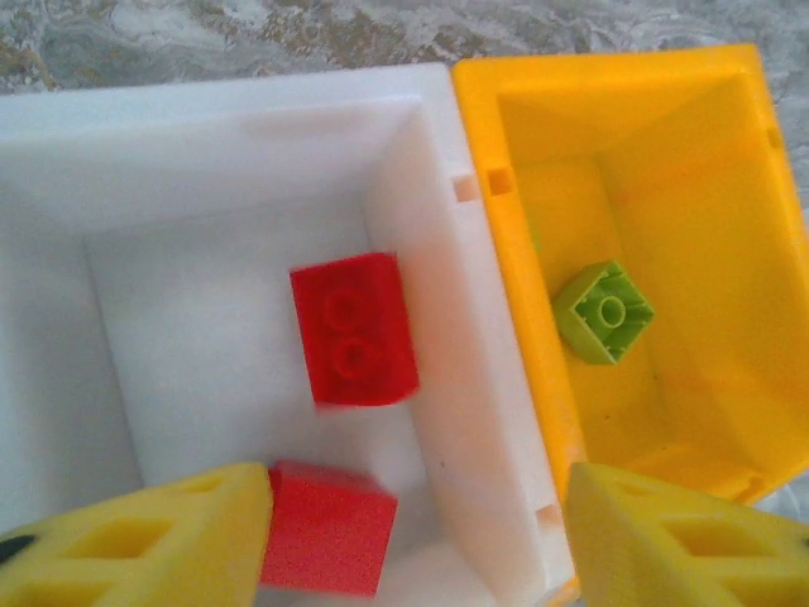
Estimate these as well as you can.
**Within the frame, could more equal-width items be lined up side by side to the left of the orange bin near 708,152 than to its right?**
Yes

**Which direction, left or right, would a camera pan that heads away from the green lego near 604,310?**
Left

